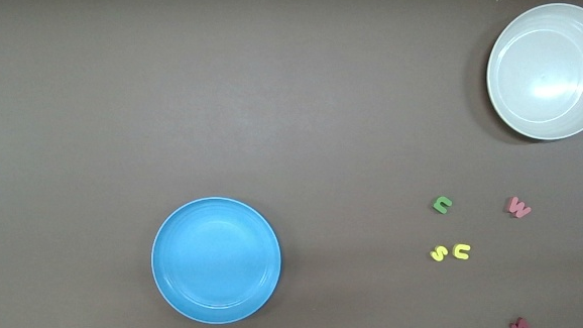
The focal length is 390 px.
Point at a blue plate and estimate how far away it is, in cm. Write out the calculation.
Position in the image: (216, 249)
Endpoints: (171, 215), (261, 305)
Span in pixels = √((261 − 171)² + (305 − 215)²) = 127 px
Real span ≈ 19.7 cm
Depth = focal length × real span / span in pixels = 390 × 19.7 / 127 = 60.5 cm
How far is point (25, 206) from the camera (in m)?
0.613
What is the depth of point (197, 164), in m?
0.609
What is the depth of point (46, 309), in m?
0.629
